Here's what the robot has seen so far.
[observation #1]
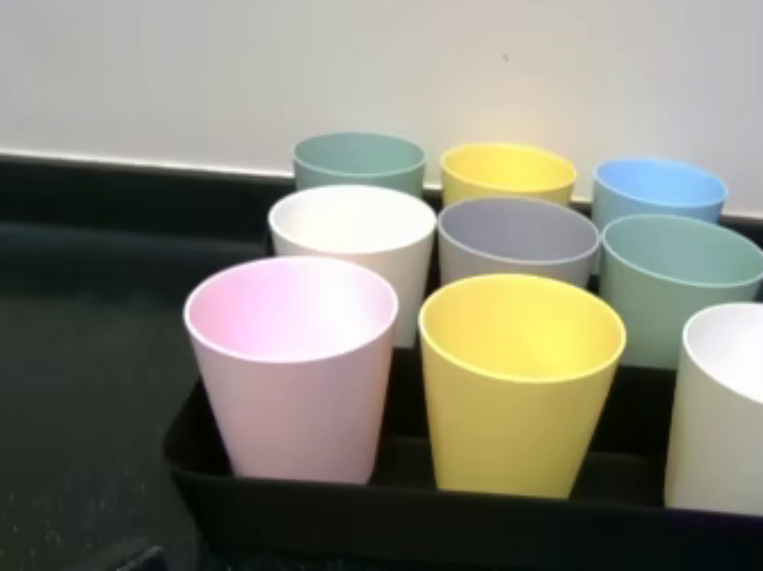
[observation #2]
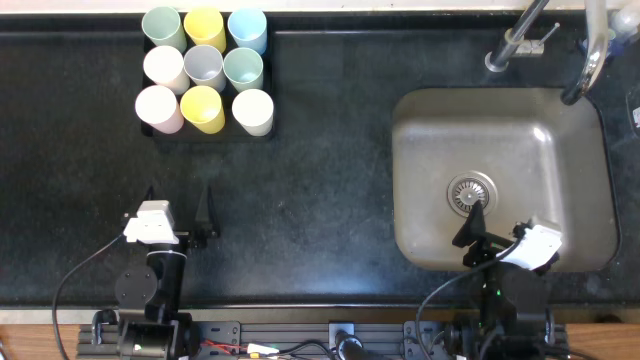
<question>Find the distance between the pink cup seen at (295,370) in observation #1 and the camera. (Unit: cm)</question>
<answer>The pink cup seen at (295,370) in observation #1 appears at a camera distance of 24.0 centimetres.</answer>
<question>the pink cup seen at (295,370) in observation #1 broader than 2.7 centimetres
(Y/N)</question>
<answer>Y</answer>
